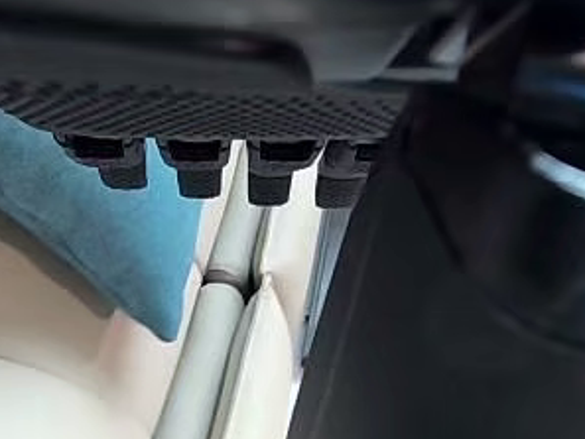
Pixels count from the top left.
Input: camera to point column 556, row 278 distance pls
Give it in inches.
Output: 1.9 in
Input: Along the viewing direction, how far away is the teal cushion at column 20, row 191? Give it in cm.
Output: 39.7 cm
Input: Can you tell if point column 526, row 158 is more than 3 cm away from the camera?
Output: yep
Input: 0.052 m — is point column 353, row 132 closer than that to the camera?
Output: nope
